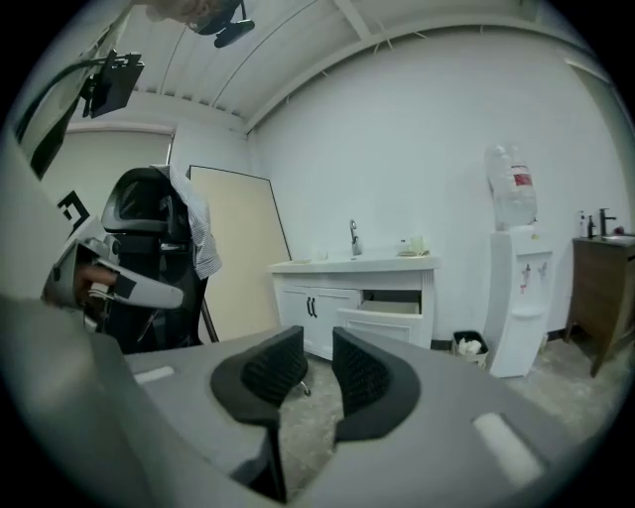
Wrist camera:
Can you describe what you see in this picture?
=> A wide fisheye view past two black gripper fingers shows a white-walled room with a black office chair, a sink on a white cabinet, a water dispenser, a small bin and a brown wooden stand.
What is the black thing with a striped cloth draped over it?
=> An office chair
What distance is there between pixel (341, 195) and pixel (314, 216)? Report lengths in millimetres. No need to be exact. Answer in JSON.
=> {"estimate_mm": 323}
What distance separates pixel (384, 288) from the white double-door cabinet at (310, 312)? Report lengths in millimetres. No need to be exact. Answer in JSON.
=> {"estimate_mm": 480}
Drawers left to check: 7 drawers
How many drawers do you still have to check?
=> I still have 7 drawers to check.
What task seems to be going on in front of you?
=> Unclear; no task is evident
Estimate depth: pixel (314, 216). Report lengths in millimetres. No need to be exact. Answer in JSON.
=> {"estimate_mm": 1346}
Is the white double-door cabinet at (310, 312) more in the foreground than pixel (336, 165)? Answer in JSON.
=> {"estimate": true}
